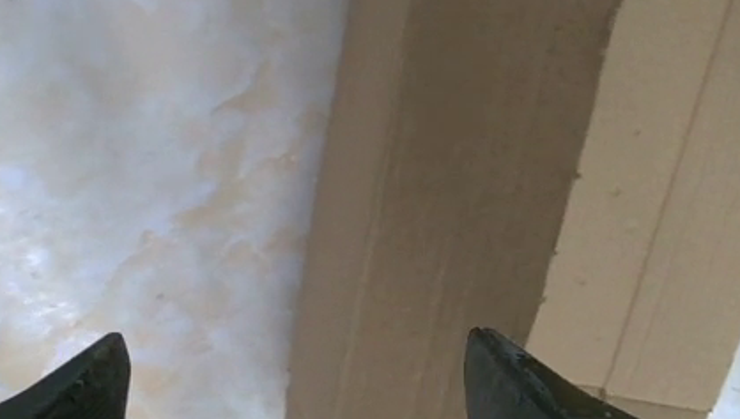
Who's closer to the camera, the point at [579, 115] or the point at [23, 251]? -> the point at [579, 115]
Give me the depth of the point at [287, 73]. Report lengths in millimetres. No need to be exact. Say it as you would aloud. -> two hundred eighty-four millimetres
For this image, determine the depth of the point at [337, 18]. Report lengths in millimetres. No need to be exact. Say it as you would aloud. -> two hundred eighty millimetres
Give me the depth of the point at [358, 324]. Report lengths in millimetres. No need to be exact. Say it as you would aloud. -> two hundred eleven millimetres
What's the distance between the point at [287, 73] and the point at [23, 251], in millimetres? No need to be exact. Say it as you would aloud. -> one hundred twenty-five millimetres
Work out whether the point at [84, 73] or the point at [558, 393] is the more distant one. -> the point at [84, 73]
